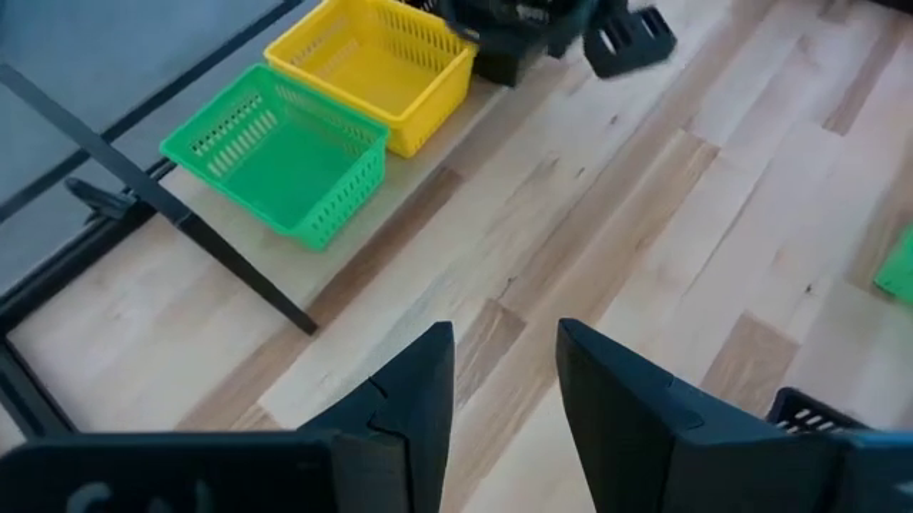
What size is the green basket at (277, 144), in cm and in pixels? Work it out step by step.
Real span ≈ 15.5 cm
Edges: (216, 100), (364, 202)
Span in pixels = √((364 - 216)² + (202 - 100)²) = 180 px
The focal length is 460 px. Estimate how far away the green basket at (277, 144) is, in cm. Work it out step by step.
Depth = focal length · real span / span in pixels = 460 · 15.5 / 180 = 39.6 cm
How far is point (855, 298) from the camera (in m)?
0.37
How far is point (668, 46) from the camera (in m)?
0.31
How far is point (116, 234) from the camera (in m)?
0.44
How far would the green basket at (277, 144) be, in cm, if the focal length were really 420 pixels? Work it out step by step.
Depth = focal length · real span / span in pixels = 420 · 15.5 / 180 = 36.2 cm
